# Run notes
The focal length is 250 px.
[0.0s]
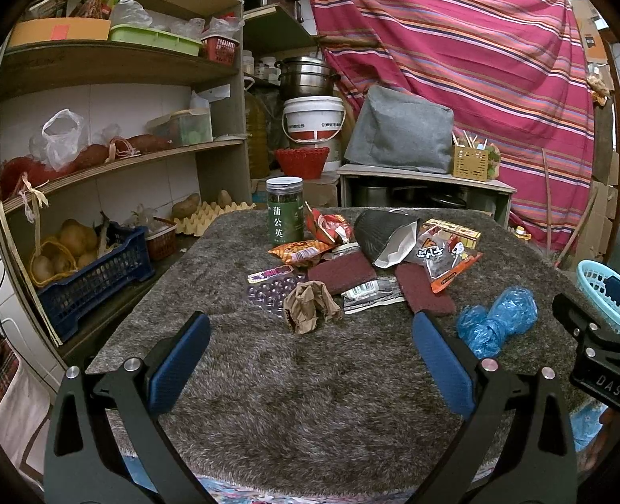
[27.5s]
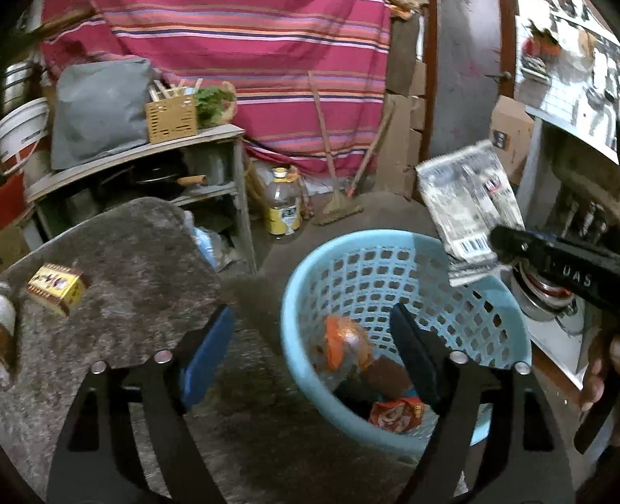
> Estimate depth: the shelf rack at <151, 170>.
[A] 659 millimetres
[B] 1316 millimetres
[A]
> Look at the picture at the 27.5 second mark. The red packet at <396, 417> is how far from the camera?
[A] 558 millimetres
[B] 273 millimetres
[B]
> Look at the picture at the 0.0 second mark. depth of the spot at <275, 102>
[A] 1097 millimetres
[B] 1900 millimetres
[A]
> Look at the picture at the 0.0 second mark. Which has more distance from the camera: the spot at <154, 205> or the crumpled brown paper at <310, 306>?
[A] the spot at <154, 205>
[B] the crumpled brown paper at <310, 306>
[A]
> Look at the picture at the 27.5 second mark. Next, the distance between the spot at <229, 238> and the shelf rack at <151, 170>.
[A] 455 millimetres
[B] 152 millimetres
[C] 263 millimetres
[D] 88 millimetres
[A]
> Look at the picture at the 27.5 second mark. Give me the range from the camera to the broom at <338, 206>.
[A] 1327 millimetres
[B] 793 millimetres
[A]
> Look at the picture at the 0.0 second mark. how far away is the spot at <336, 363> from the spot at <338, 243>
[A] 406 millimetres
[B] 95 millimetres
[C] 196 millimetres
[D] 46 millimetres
[C]
